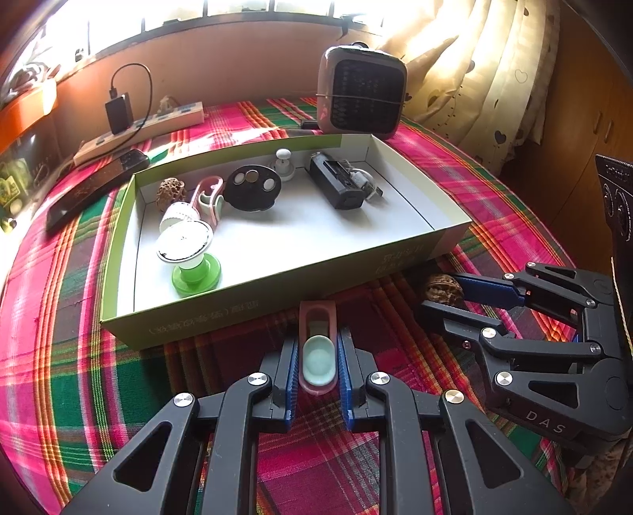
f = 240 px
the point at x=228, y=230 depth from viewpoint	6.7 inches
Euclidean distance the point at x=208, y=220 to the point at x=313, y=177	4.0 inches
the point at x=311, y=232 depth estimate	6.9 inches
